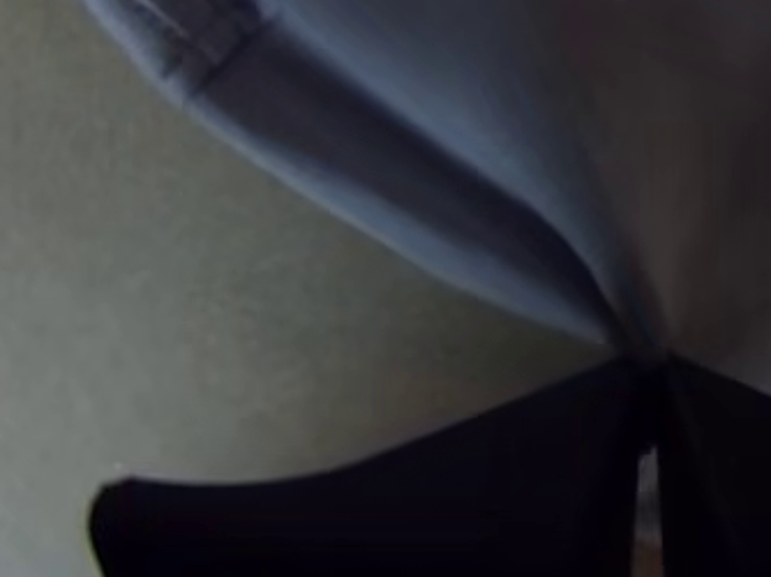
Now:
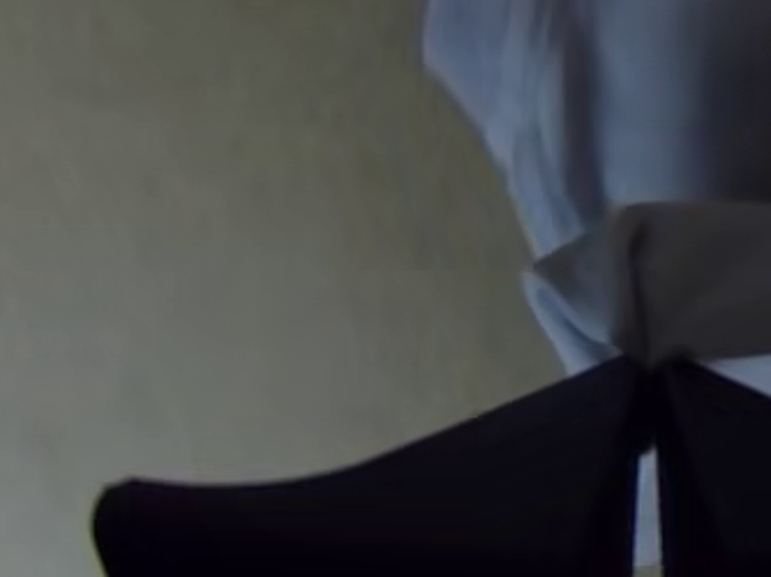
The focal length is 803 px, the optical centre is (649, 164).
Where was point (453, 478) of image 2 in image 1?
on the gripper
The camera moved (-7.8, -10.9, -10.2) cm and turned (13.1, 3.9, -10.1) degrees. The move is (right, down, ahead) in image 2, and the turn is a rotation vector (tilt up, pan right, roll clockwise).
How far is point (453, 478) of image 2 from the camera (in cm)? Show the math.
Match in image 1: it moves with the camera, so can't triangulate
Depth by eye ≈ 5.7 cm
